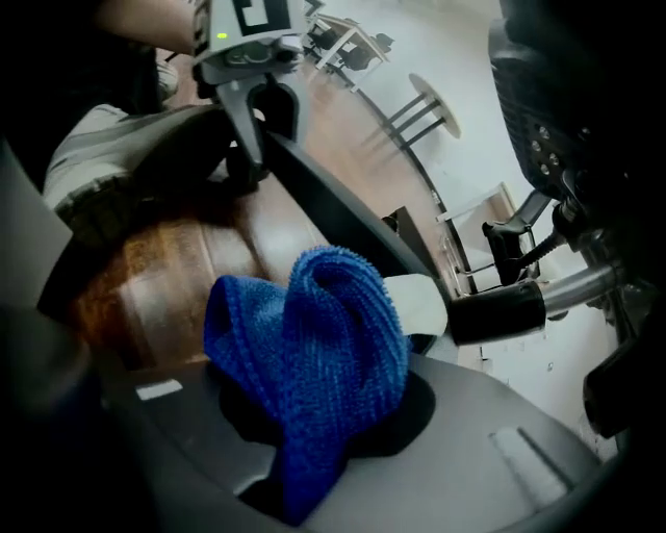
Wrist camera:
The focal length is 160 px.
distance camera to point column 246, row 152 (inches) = 5.2
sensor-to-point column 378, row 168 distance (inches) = 27.7
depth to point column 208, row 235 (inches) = 6.7
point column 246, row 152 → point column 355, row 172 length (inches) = 17.9
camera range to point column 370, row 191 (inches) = 20.5
